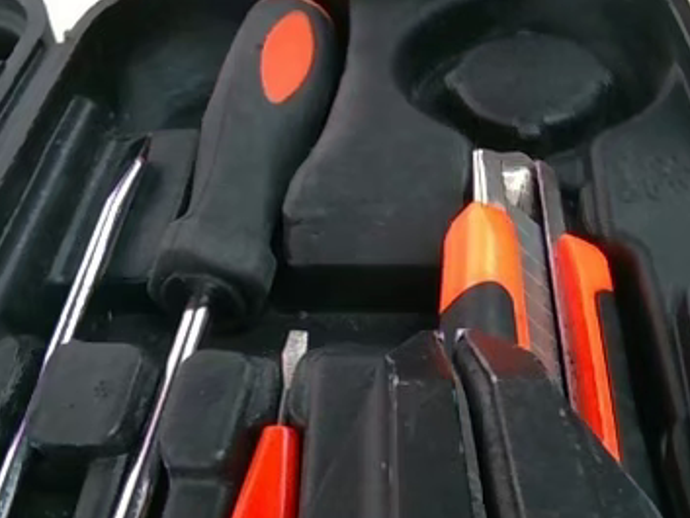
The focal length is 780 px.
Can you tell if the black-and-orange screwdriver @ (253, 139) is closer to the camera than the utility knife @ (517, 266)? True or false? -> false
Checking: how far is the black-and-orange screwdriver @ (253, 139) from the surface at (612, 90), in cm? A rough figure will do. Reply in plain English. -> Between the black-and-orange screwdriver @ (253, 139) and the surface at (612, 90), the distance is 8 cm.
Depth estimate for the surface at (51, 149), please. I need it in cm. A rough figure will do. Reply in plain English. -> The depth of the surface at (51, 149) is 17 cm.
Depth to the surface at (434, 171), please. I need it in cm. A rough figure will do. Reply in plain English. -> The surface at (434, 171) sits 15 cm from the camera.
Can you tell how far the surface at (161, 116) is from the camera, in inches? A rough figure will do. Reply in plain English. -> Looking through the camera, the surface at (161, 116) is about 7 in away.
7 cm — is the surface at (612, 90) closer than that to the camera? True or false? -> false
